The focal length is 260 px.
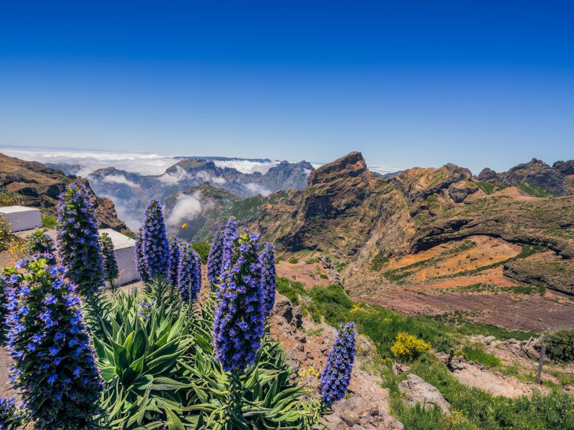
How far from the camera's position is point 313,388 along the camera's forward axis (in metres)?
11.4

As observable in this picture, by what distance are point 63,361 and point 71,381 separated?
13.7 inches

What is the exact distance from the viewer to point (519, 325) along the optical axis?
4726 centimetres

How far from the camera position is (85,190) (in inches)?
297

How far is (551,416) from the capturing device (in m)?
12.1

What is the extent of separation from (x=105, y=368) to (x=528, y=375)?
27.8 metres

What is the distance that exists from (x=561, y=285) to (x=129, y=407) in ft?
264

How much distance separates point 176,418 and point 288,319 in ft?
37.6

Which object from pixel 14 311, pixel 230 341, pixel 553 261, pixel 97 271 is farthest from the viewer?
pixel 553 261

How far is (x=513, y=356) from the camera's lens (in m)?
24.5

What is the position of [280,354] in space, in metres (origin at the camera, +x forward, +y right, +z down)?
(8.81, -0.23, 4.73)

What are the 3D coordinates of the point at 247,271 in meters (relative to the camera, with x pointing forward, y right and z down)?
(5.91, -0.91, 1.29)

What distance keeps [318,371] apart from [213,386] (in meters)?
8.54

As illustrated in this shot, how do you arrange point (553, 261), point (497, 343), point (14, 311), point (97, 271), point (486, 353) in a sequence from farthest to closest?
point (553, 261)
point (497, 343)
point (486, 353)
point (97, 271)
point (14, 311)

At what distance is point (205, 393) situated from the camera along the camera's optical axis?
21.4ft

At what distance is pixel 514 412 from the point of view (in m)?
12.5

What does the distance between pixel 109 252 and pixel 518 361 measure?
3280 centimetres

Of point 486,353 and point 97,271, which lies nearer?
point 97,271

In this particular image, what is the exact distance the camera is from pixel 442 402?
42.4 ft

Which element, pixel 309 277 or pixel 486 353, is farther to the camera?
pixel 309 277

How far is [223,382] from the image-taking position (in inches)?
257

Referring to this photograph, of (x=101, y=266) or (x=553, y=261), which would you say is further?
(x=553, y=261)

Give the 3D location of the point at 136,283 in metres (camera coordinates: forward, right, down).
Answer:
(21.10, -12.16, 5.63)
